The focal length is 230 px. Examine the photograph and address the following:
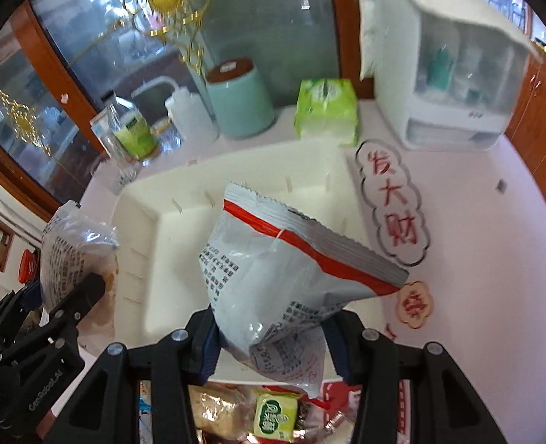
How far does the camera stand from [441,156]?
11.75 inches

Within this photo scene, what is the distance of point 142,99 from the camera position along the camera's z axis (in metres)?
0.408

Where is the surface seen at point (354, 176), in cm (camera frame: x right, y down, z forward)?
(11.8, -6.7, 31.2)

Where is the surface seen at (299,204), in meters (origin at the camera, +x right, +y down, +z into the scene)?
(0.035, -0.023, 0.303)

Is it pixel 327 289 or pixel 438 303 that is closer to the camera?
pixel 327 289

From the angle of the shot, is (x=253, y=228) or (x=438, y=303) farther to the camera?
(x=438, y=303)

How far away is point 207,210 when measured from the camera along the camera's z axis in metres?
0.330

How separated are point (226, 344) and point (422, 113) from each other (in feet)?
1.113

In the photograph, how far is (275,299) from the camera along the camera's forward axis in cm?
7.7

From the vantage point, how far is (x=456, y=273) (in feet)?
0.688

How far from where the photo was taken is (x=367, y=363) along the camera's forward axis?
63 millimetres

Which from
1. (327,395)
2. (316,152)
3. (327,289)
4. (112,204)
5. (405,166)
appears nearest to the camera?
(327,289)

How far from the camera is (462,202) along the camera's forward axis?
0.825 feet

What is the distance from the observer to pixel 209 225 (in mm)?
318

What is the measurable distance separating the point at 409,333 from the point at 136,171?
1.872ft

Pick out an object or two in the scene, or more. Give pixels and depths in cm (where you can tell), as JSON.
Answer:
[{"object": "white tray", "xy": [143, 236], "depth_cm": 31.1}, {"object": "pink worktop", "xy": [477, 273]}]

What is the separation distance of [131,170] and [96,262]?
393 mm

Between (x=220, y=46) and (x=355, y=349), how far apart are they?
0.493 m
